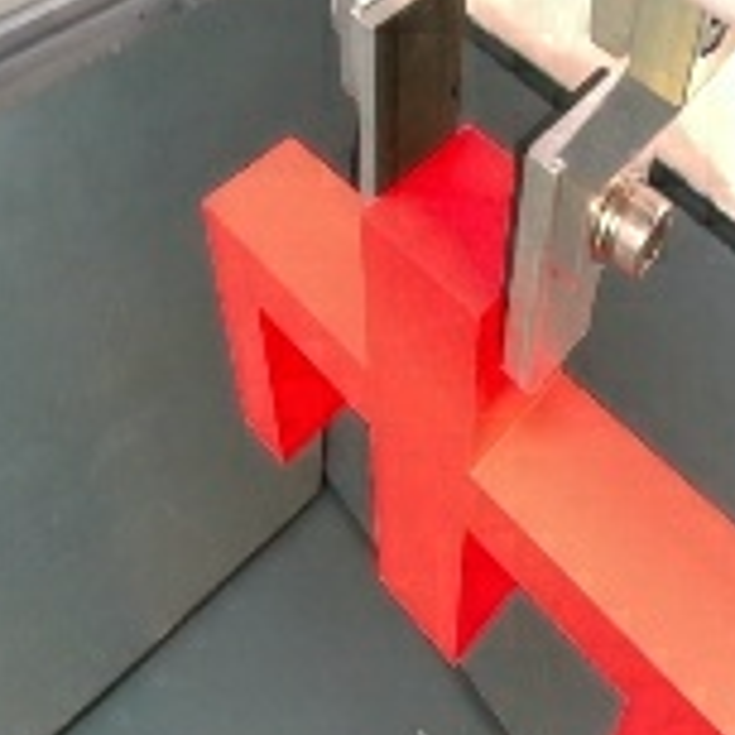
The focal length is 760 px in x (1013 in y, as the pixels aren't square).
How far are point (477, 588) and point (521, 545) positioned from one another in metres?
0.043

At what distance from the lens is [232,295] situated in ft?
0.717

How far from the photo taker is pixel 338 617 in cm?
40.4

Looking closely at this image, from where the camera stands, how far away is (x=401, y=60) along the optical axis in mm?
141

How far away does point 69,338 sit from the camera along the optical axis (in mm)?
375

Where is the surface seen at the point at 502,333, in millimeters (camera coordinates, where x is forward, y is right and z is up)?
(143, 26, 5)

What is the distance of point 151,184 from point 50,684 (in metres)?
0.191

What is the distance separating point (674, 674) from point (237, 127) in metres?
0.331

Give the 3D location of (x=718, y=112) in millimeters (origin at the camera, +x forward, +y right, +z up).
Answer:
(374, 178, 97)

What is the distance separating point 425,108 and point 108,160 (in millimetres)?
269

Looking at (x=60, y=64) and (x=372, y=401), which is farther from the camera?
(x=60, y=64)

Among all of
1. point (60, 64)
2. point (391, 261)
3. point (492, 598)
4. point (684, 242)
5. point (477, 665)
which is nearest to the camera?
point (391, 261)

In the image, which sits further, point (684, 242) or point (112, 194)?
point (112, 194)

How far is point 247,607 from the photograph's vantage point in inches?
16.12

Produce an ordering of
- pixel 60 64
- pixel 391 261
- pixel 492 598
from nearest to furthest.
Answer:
1. pixel 391 261
2. pixel 492 598
3. pixel 60 64

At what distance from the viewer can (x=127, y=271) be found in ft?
1.268

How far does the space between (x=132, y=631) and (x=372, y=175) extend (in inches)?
11.70

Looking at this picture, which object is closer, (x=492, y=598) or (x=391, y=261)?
(x=391, y=261)

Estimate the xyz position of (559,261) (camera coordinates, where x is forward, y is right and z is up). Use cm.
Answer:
(12.1, 3.1, 1.3)

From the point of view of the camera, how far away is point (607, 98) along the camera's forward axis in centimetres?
11.4

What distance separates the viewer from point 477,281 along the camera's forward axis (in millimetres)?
140

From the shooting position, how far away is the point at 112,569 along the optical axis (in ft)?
1.261

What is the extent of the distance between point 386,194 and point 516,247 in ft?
0.122
